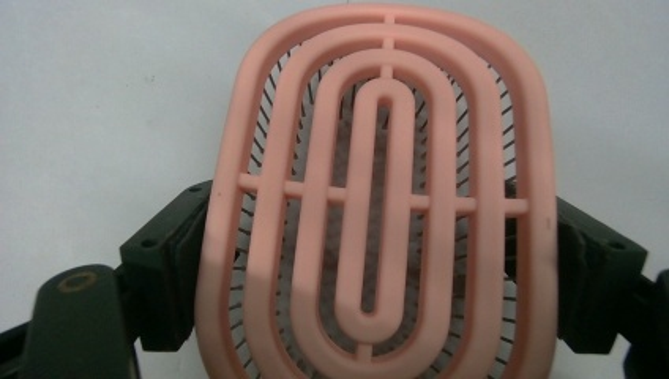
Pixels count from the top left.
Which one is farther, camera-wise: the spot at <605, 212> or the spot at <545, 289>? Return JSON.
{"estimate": "spot at <605, 212>"}
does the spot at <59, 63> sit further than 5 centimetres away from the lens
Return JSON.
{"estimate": true}
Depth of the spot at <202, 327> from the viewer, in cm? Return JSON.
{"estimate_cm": 6.5}
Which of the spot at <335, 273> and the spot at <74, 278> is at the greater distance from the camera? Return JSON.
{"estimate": "spot at <335, 273>"}
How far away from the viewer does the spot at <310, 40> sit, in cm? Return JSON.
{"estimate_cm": 7.7}
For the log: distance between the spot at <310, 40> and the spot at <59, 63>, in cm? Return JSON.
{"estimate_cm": 10.6}
